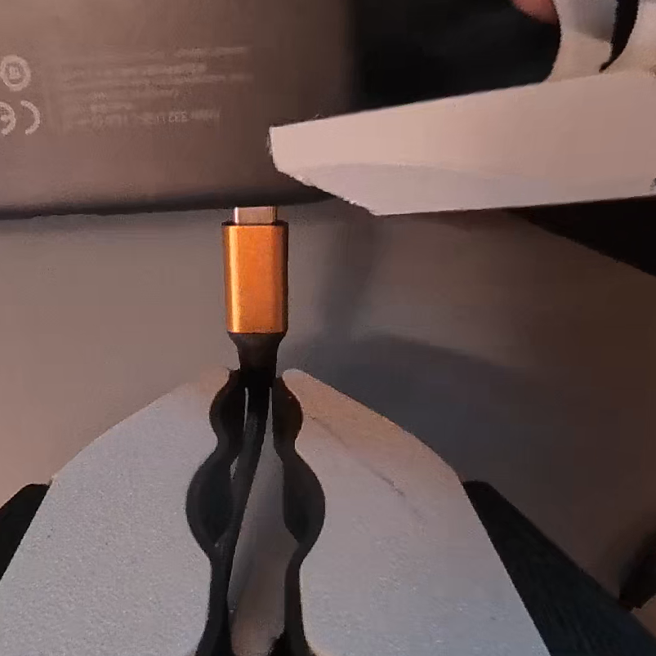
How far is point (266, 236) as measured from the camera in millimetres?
126

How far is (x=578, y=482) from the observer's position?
7.49 inches

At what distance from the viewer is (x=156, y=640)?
0.07 m

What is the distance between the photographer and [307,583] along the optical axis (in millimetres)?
75

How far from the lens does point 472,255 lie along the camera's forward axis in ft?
0.63

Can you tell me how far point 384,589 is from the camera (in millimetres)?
75

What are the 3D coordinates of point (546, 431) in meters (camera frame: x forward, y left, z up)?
(0.190, -0.060, -0.032)

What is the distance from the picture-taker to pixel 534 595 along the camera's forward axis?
76 millimetres

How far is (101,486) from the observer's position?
89 mm

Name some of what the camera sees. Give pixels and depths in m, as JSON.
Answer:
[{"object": "orange metal USB-C plug", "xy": [253, 278], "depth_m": 0.127}]

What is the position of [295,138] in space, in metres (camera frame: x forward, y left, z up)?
(0.108, 0.006, 0.028)
